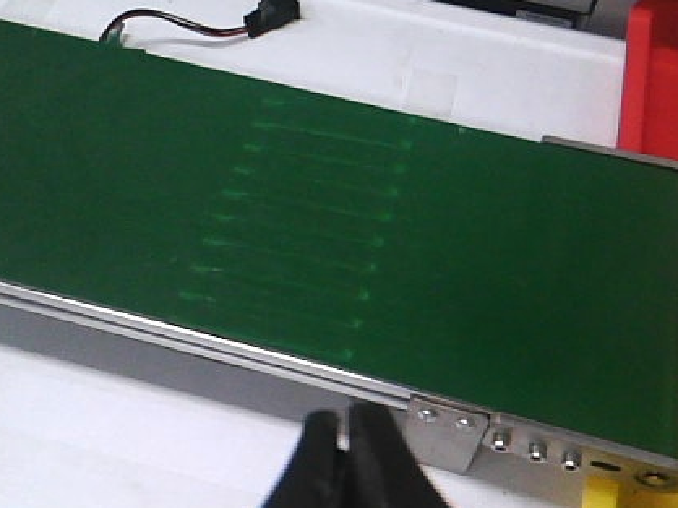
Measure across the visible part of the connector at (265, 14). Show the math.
Physical size ≈ 3.9 cm
Opposite edges: (244, 24), (296, 0)
Apparent size = √((296 - 244)² + (24 - 0)²) = 57 px
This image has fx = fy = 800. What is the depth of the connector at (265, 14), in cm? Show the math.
Distance from the camera = focal length · physical size / apparent size = 800 · 3.9 / 57 = 54.7 cm
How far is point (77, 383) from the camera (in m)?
0.399
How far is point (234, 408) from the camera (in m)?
0.394
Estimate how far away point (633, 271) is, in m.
0.360
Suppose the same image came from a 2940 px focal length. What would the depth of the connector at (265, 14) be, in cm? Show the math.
Distance from the camera = focal length · physical size / apparent size = 2940 · 3.9 / 57 = 201.2 cm
